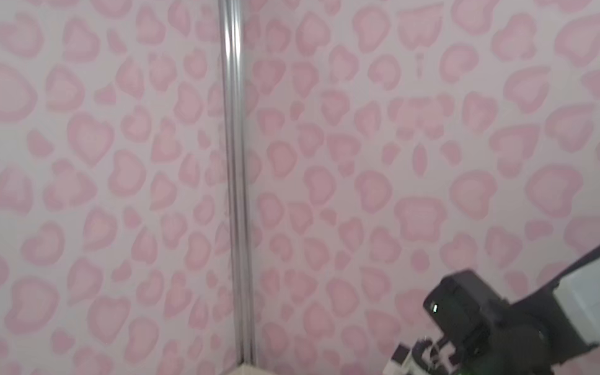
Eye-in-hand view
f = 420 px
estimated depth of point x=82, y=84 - 0.618 m
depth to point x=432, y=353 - 0.504 m
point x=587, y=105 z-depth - 0.570 m
